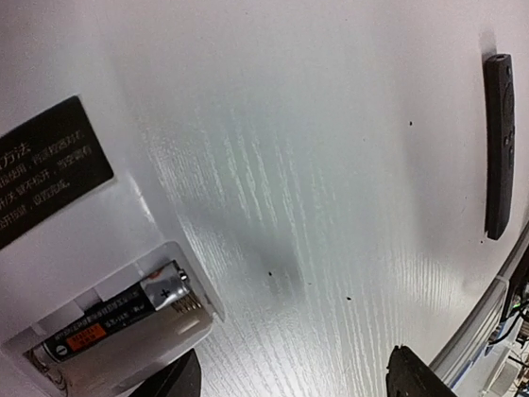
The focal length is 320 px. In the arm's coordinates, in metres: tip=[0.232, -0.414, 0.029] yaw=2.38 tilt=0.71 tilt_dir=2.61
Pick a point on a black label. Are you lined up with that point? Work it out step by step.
Black label: pixel (52, 159)
Going straight down, the gripper lands at: (252, 334)
Error right in the image ≈ -0.050 m
Error up in the image ≈ 0.071 m
Image right, in the arm's axes = (cos(yaw), sin(yaw)) = (cos(2.38), sin(2.38)) = (-0.724, 0.690)
Image up, in the arm's axes = (-sin(yaw), cos(yaw)) = (-0.690, -0.724)
Move = error right × image right + error up × image up = -0.050 × (-0.724, 0.690) + 0.071 × (-0.690, -0.724) = (-0.013, -0.086) m
Target = tip + move = (0.232, -0.414) + (-0.013, -0.086) = (0.219, -0.500) m
Length of the move = √((-0.013)² + (-0.086)²) = 0.087 m
Lined up (within 0.02 m)? 0.087 ≥ 0.02, so no
